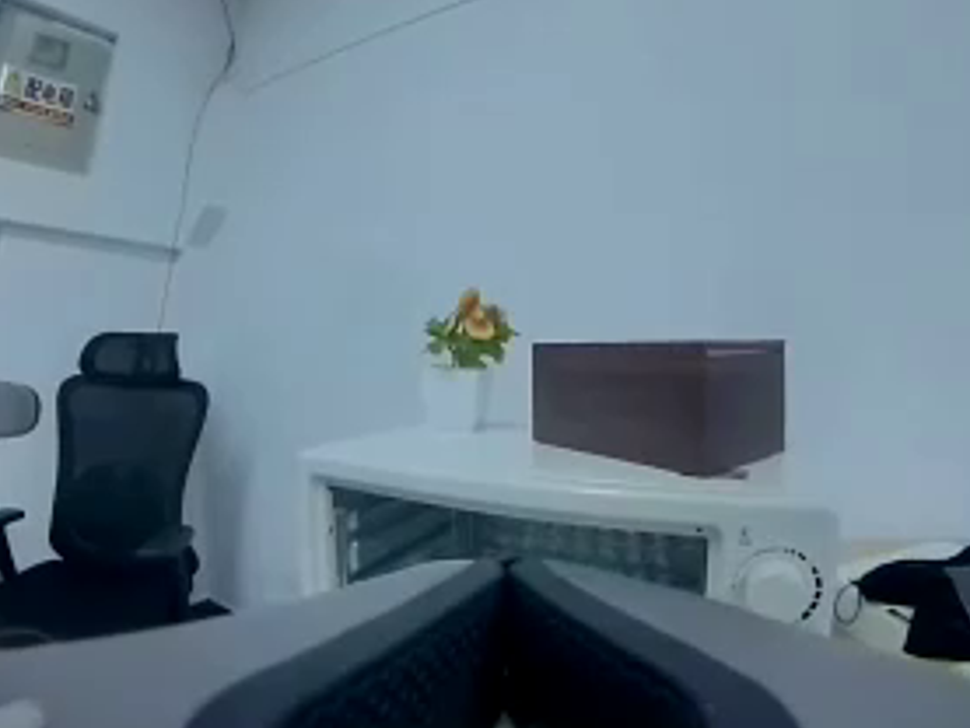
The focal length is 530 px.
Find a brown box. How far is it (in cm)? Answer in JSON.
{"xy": [691, 411], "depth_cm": 36.4}
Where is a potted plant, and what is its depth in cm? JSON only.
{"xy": [470, 341], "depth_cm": 56.2}
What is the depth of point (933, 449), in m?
0.85
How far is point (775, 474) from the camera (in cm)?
35.6
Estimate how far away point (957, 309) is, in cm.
85.1
